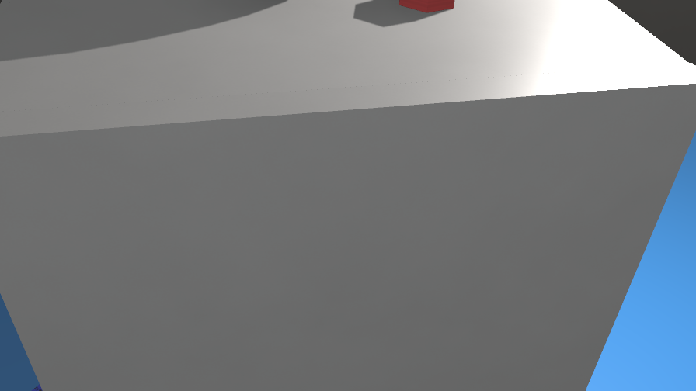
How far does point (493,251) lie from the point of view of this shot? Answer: about 29 cm
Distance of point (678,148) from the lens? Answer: about 28 cm
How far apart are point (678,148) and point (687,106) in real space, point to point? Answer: about 2 cm
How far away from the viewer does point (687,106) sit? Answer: about 26 cm
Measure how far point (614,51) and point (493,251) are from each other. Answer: about 10 cm
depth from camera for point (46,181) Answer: about 23 cm
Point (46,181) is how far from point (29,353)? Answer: about 9 cm
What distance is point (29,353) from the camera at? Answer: about 28 cm
